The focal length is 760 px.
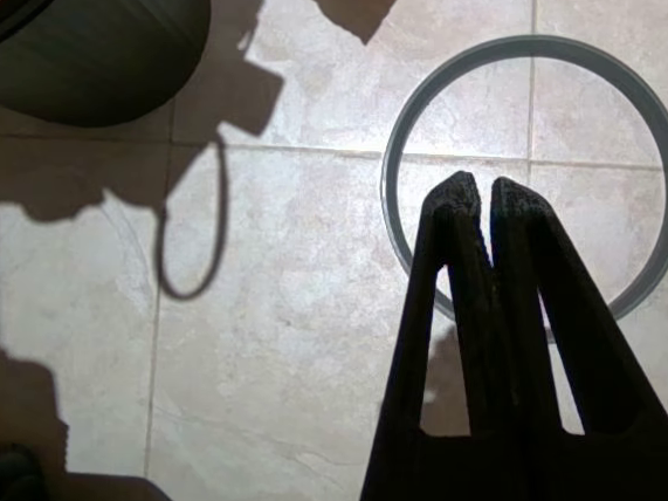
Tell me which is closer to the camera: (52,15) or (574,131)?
(52,15)

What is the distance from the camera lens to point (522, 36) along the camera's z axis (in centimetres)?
61.5

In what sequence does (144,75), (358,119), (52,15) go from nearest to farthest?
1. (52,15)
2. (144,75)
3. (358,119)

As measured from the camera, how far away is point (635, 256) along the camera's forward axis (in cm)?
60.0

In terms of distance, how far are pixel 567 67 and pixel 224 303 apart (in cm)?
35.0

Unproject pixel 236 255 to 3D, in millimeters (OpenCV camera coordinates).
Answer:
(-80, 3, 641)

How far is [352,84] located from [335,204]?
102 millimetres

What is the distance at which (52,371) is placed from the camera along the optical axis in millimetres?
654

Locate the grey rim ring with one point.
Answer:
(534, 177)

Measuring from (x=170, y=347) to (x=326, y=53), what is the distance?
0.278m

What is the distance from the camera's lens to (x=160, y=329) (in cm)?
64.5

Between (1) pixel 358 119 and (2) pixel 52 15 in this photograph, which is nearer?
(2) pixel 52 15

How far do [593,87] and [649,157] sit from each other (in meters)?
0.076

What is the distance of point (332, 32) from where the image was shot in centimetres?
63.6

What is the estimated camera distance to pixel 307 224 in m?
0.635

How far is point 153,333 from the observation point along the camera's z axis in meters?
0.646

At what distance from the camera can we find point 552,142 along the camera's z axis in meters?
0.612

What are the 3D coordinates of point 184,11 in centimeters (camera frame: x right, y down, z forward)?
(-11.2, -18.1, 57.7)
